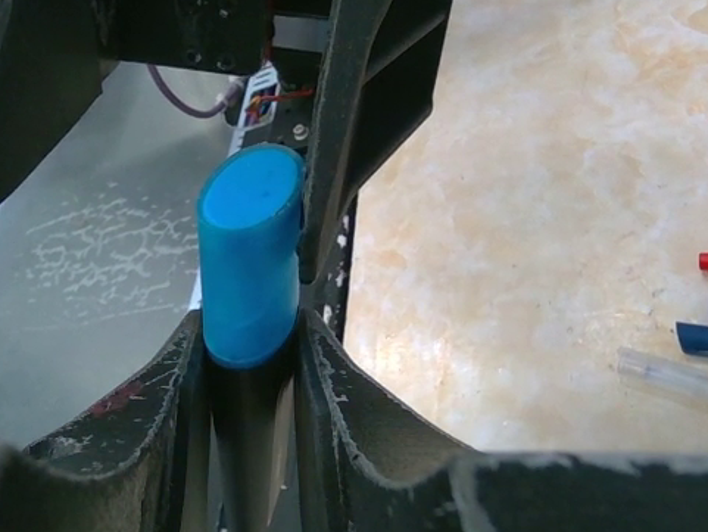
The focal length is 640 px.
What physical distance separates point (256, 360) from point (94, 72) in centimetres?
8.4

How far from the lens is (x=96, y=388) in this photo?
474 mm

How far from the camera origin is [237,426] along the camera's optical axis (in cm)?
12.2

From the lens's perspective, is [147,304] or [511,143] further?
[147,304]

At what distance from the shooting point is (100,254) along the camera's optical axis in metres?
0.565

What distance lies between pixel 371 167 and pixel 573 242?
275 mm

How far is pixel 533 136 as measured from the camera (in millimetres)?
438

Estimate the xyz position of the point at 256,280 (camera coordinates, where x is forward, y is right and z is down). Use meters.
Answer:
(0.101, -0.016, 0.002)

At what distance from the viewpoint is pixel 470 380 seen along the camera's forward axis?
363 mm

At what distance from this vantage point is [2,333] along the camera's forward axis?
567mm

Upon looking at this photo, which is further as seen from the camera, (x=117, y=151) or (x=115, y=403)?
(x=117, y=151)

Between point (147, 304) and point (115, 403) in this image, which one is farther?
point (147, 304)

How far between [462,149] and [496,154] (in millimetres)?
26

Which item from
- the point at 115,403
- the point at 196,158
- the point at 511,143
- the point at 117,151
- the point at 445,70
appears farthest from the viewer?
the point at 117,151

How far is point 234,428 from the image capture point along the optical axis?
0.122 metres

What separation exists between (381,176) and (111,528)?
1.452 feet

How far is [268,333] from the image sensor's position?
11.0cm

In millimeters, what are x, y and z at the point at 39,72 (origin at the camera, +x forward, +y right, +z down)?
(118, -63, -38)

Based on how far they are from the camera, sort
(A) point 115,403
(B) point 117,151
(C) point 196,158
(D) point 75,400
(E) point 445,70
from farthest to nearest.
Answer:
(B) point 117,151, (C) point 196,158, (E) point 445,70, (D) point 75,400, (A) point 115,403

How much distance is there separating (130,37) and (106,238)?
454mm

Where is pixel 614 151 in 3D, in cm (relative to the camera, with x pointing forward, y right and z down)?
(40.5, 15.6, -7.0)

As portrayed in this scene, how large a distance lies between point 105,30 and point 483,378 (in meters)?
0.277

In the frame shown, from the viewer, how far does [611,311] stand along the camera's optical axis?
352 millimetres
